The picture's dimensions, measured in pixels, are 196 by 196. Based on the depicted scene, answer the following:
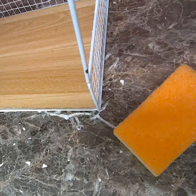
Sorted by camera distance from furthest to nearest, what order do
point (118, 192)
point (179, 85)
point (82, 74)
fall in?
point (82, 74) > point (179, 85) > point (118, 192)

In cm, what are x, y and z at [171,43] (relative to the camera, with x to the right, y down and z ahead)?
(9.9, -7.0, 29.5)

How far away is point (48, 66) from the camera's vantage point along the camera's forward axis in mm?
296

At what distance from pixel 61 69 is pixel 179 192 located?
0.222 metres

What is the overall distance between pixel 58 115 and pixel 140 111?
0.119m

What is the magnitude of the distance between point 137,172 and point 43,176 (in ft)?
0.419

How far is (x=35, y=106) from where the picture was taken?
0.269 meters

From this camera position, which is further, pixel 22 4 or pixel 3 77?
pixel 22 4

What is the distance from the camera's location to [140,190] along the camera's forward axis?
22.1cm

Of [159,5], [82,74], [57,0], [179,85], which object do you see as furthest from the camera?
[57,0]

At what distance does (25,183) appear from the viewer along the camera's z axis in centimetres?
23.6

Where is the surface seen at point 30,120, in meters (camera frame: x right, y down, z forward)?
(-0.111, 0.035, 0.276)

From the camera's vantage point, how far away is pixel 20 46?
324 millimetres

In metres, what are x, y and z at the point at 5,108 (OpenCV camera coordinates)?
(-0.159, 0.016, 0.278)

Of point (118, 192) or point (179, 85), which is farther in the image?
point (179, 85)

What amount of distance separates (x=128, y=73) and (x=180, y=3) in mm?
125

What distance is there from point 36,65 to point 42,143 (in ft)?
0.420

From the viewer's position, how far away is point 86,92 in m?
0.267

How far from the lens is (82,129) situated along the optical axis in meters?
0.260

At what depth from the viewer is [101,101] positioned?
0.273 metres

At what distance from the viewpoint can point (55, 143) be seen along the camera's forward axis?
255 mm

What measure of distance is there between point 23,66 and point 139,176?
248 mm
